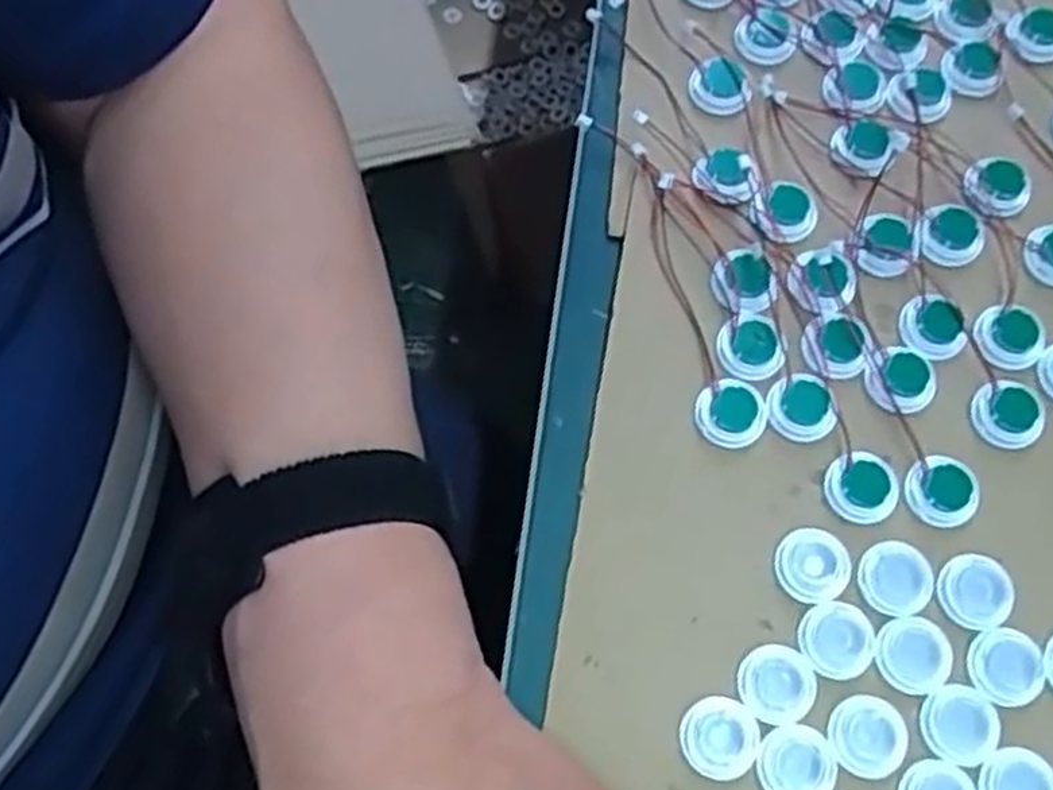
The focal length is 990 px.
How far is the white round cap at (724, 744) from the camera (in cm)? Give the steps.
Opposite edges: (719, 695), (719, 781)
True span ≈ 2.5 cm
Apparent span = 781 - 695 = 86 px
Distance from the camera = focal length * true span / apparent span = 990 * 2.5 / 86 = 28.8 cm
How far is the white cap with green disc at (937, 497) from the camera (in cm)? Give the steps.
Opposite edges: (903, 493), (980, 493)
True span ≈ 2.4 cm
Apparent span = 980 - 903 = 77 px
Distance from the camera = focal length * true span / apparent span = 990 * 2.4 / 77 = 30.9 cm
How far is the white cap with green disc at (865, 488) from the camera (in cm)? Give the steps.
Opposite edges: (822, 488), (899, 488)
True span ≈ 2.4 cm
Apparent span = 899 - 822 = 77 px
Distance from the camera = focal length * true span / apparent span = 990 * 2.4 / 77 = 30.9 cm
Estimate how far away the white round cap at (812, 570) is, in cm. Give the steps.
Opposite edges: (772, 566), (852, 566)
True span ≈ 2.5 cm
Apparent span = 852 - 772 = 80 px
Distance from the camera = focal length * true span / apparent span = 990 * 2.5 / 80 = 30.9 cm
